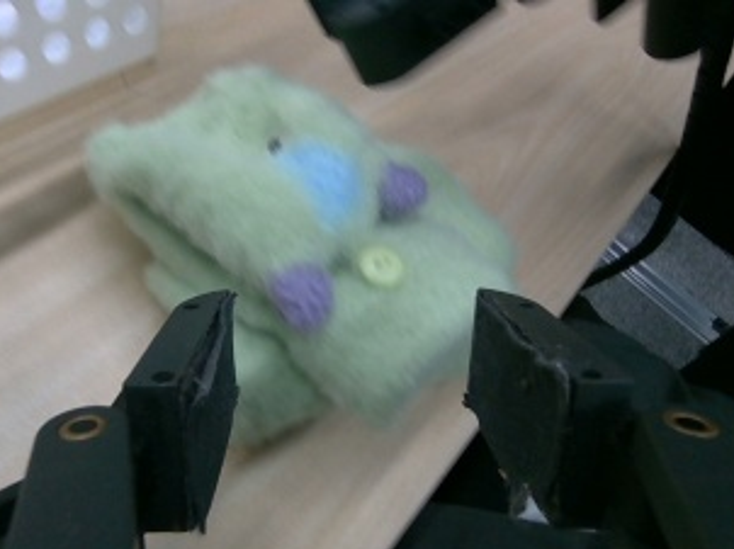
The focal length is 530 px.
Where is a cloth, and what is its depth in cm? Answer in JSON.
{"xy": [309, 280], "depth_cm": 12.1}
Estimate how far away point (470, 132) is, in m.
0.24
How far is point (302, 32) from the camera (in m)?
0.24
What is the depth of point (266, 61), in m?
0.22
